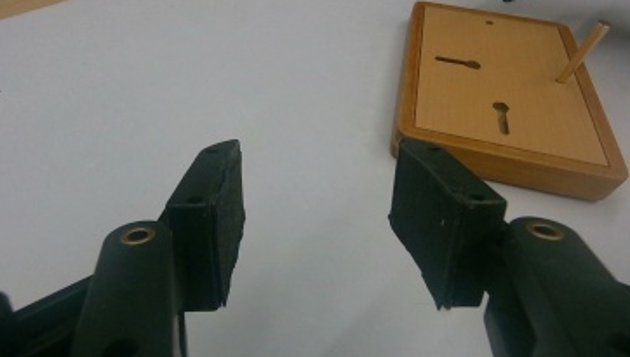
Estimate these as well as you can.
1. I'd like the distance from the camera to the surface at (23,249). Give it in centimeters.
16.8
2. What's the distance from my viewpoint to the peg near (582,53) (centimeters)?
25.1
3. camera to the surface at (597,168) longer than camera to the board near (505,100)?
no
4. How far would I have to move to get from the surface at (270,157) to the board near (505,100) in a straight line (centimeters)?
15.2
5. For the log: distance between the surface at (23,249) and the peg near (582,53) (centimeters)?
33.8
6. Can you see whether the surface at (380,25) or the surface at (404,65) is farther from the camera?
surface at (380,25)
7. With the surface at (408,349) as zero, what's the depth of the surface at (270,157) (centimeters)?
6.5
